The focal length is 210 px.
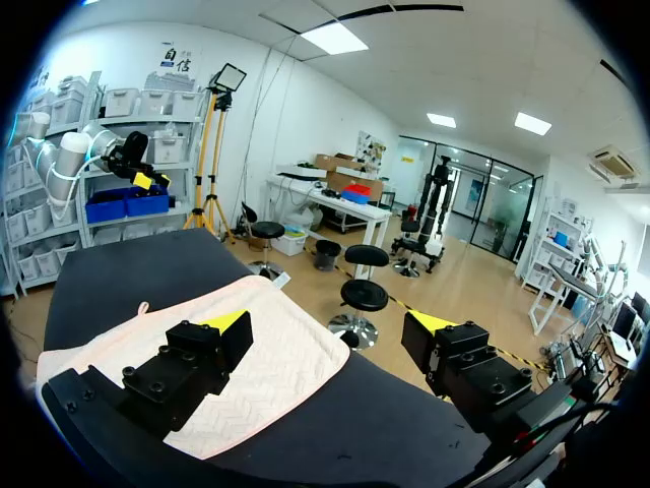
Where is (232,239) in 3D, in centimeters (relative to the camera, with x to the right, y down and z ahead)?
(-110.1, -3.1, 222.4)

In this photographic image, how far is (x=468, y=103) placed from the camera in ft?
6.790

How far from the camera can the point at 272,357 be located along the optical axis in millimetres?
340

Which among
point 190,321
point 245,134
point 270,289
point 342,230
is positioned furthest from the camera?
point 342,230

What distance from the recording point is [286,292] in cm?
169.3

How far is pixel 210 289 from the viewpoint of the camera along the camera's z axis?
47.4cm

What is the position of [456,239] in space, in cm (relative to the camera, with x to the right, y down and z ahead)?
(278.4, -6.2, 414.0)

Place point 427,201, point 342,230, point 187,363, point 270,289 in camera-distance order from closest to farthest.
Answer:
point 187,363 < point 270,289 < point 427,201 < point 342,230

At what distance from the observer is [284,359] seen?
0.341 metres

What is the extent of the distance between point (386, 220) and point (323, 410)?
1774mm

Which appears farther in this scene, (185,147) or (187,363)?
(185,147)

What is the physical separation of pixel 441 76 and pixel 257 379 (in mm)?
3043

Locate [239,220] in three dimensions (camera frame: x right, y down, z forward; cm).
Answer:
(-111.1, -26.9, 243.7)

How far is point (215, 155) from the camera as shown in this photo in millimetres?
1697

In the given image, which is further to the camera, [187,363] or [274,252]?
[274,252]

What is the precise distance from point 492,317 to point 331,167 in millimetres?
2867

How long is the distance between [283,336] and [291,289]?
1392mm

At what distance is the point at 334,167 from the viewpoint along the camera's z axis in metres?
3.047

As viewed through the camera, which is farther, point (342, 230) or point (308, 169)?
point (342, 230)

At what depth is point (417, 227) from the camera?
246.5 centimetres

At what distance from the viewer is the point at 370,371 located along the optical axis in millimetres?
350

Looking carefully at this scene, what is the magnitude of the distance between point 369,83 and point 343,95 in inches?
19.00

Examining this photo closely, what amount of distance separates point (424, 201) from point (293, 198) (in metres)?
1.757
